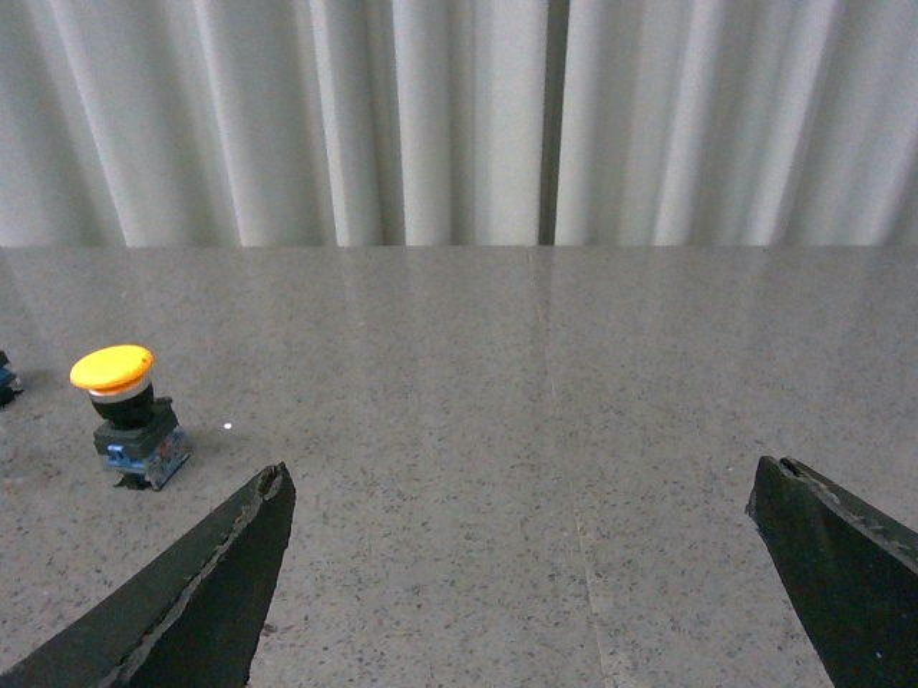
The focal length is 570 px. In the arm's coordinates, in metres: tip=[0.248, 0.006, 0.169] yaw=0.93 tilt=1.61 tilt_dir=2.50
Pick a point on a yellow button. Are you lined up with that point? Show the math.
Yellow button: at (109, 371)
Spot straight below the gripper: below the picture
Error right in the picture ≈ -0.190 m
Error up in the picture ≈ 0.175 m
Picture right, in the arm's axes = (cos(yaw), sin(yaw)) = (cos(0.93), sin(0.93)) = (0.598, 0.802)
Picture up, in the arm's axes = (-sin(yaw), cos(yaw)) = (-0.802, 0.598)
Move = error right · picture right + error up · picture up = -0.190 · (0.598, 0.802) + 0.175 · (-0.802, 0.598) = (-0.254, -0.048) m
New position = tip + move = (0.248, 0.006) + (-0.254, -0.048) = (-0.006, -0.042) m
Length of the move = √((-0.254)² + (-0.048)²) = 0.258 m
Lined up (within 0.02 m)? 0.258 ≥ 0.02, so no
